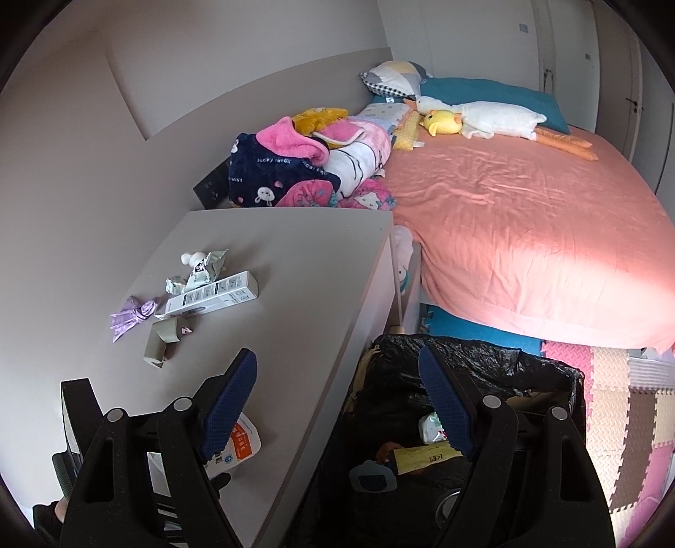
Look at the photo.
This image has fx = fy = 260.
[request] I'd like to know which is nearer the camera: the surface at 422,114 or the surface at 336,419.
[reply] That's the surface at 336,419.
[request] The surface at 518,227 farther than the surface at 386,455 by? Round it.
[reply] The surface at 518,227 is 28 centimeters farther back.
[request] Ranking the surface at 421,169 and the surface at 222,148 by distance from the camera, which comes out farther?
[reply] The surface at 421,169.
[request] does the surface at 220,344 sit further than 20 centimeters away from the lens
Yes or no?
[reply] yes
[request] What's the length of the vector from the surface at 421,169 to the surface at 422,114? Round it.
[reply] Just about 66 centimeters.
